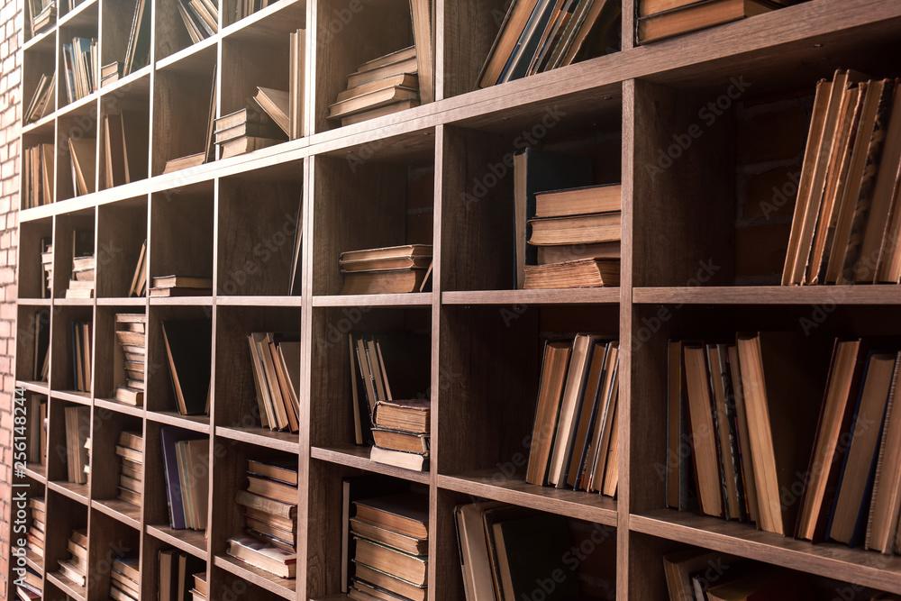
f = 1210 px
The camera is separated from the brown book at pixel <547, 409> by 5.8 feet.
Measured point to point, the brown book at pixel <547, 409> and the old worn book at pixel <573, 274> are 0.7 feet apart.
The z-distance from the camera to the old worn book at pixel <573, 274> is 5.6 feet.
Measured in 3D, the distance from the point at <766, 189> to the point at <710, 461> is 1.4 feet.
A string stretched from the point at <667, 266> to the point at <759, 111> would measure 1.0 feet.
